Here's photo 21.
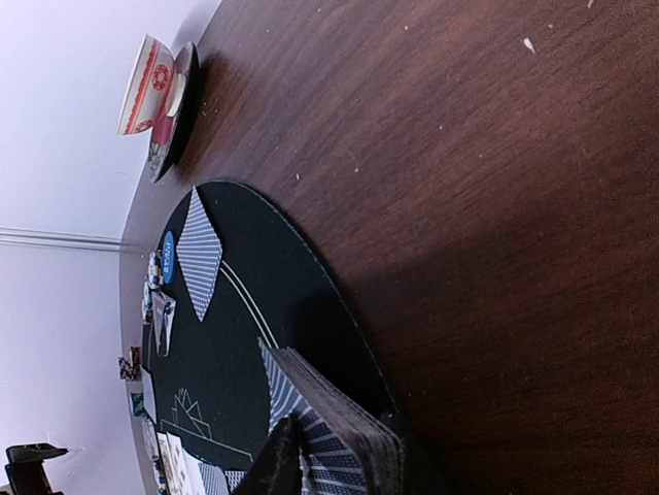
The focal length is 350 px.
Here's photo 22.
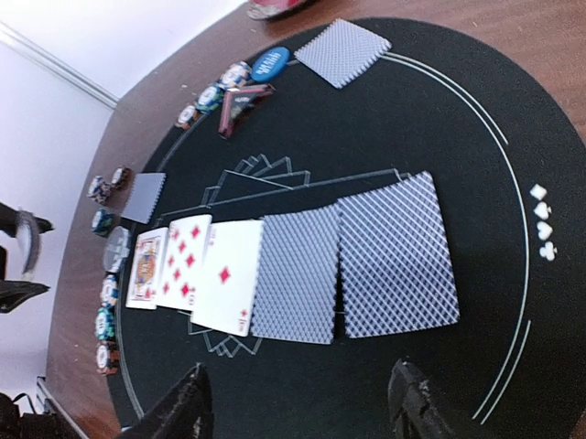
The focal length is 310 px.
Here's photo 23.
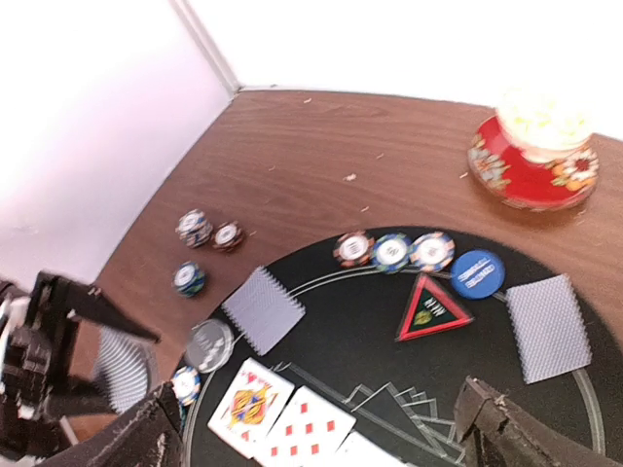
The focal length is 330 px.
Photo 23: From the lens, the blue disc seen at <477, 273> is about twenty-eight centimetres away.
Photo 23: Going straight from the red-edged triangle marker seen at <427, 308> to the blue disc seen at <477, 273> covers six centimetres.
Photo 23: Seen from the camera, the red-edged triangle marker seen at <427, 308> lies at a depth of twenty-eight centimetres.
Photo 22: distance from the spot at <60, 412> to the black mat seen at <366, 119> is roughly sixty-one centimetres
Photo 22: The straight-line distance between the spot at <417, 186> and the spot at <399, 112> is six centimetres.
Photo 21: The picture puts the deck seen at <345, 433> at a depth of seven centimetres.
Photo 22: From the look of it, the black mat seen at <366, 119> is twenty-one centimetres from the camera.
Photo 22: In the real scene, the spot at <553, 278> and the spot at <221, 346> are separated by twenty-one centimetres, point to point.
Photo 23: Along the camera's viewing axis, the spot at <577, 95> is thirty-one centimetres out.
